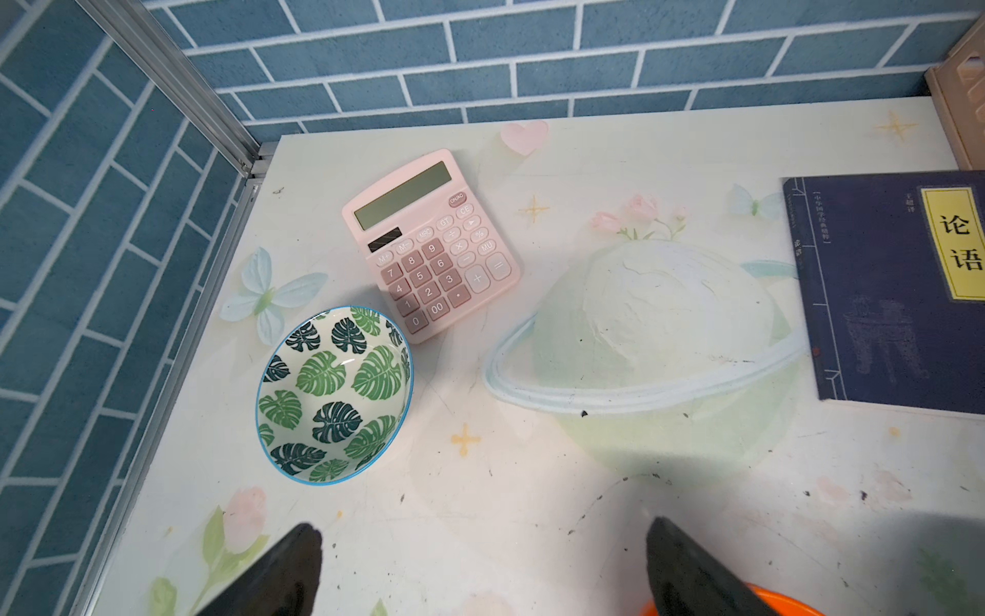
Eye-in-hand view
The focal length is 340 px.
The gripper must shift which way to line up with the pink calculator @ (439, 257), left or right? Left, that's it.
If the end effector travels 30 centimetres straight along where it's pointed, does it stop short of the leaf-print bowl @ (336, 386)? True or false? false
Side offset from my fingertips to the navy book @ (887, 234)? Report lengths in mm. Around 321 millimetres right.
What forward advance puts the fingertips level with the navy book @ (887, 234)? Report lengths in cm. Estimated 21.3 centimetres.
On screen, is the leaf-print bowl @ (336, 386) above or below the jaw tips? The leaf-print bowl @ (336, 386) appears above the jaw tips in the shot.
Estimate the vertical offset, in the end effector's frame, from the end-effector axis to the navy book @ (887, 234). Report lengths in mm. The gripper's vertical error to the navy book @ (887, 234), expressed in its own frame, is 28 millimetres up.
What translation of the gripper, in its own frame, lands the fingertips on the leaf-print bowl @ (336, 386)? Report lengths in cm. It's 12.5 centimetres left, 8.7 centimetres down and 18.2 centimetres forward in the gripper's frame.
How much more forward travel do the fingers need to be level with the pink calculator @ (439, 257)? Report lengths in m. Still 0.244 metres.
